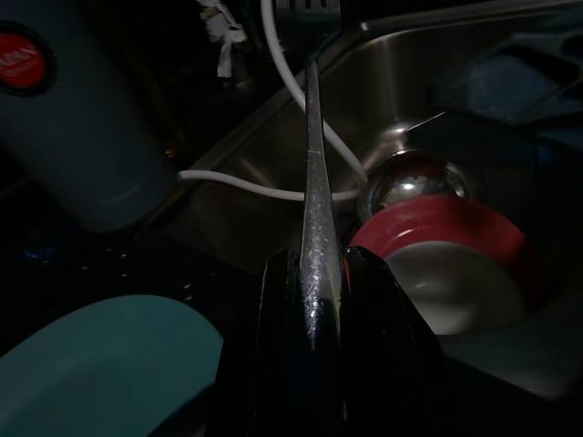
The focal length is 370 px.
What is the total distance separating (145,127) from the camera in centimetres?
36.9

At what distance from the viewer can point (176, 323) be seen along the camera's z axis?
233mm

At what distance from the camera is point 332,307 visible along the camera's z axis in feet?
0.290

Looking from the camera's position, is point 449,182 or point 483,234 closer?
point 483,234

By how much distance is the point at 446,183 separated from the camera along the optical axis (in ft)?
1.701

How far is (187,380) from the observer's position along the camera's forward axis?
0.205 meters

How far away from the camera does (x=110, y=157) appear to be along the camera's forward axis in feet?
1.104

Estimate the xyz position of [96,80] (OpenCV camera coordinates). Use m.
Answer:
(-0.159, -0.113, 0.309)

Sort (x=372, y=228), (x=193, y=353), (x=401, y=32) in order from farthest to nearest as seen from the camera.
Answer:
(x=401, y=32) > (x=372, y=228) > (x=193, y=353)

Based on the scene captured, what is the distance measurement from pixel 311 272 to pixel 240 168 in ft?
1.265

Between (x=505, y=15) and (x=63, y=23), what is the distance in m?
0.500

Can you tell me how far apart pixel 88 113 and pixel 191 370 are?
0.230 meters

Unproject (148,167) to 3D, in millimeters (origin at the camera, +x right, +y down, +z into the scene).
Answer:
(-139, -48, 370)

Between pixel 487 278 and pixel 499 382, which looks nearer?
pixel 499 382

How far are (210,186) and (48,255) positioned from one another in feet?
0.592

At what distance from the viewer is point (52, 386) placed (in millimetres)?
238

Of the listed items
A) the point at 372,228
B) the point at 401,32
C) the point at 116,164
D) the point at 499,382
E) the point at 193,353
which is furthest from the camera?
the point at 401,32

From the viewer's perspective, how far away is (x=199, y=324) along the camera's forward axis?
0.732ft

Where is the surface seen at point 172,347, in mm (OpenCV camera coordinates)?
(-70, 79, 225)

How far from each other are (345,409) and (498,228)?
0.384m

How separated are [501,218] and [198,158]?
349mm

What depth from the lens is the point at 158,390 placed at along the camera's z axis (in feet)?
0.694
